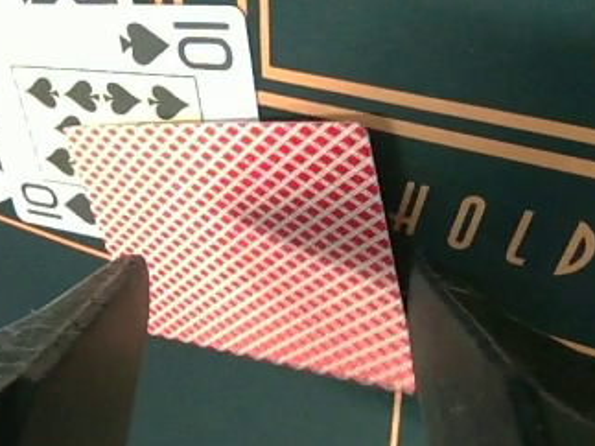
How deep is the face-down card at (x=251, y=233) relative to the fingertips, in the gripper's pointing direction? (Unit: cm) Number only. 1.6
